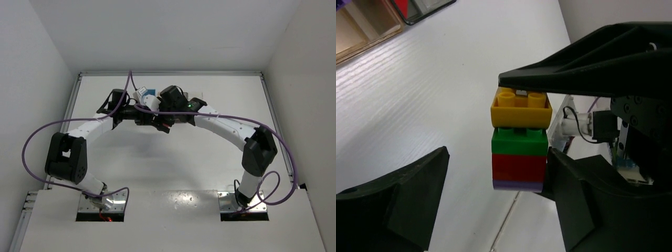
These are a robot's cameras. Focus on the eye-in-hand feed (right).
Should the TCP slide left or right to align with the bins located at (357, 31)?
left
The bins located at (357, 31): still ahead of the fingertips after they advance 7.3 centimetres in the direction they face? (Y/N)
Y
